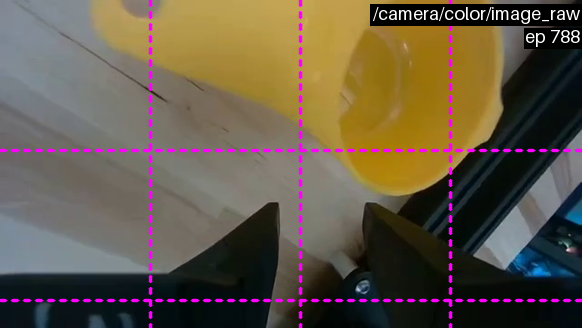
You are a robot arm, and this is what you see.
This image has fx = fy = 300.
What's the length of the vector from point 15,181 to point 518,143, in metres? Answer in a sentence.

That's roughly 0.275 m.

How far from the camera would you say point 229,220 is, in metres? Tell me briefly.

Roughly 0.144 m from the viewpoint.

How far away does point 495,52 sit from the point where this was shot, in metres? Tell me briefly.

Roughly 0.110 m.

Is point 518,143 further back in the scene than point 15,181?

yes

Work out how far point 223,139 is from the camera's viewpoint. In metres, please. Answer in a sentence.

It's 0.129 m away.

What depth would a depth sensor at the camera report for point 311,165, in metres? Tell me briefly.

Approximately 0.154 m.

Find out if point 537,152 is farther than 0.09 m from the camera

yes

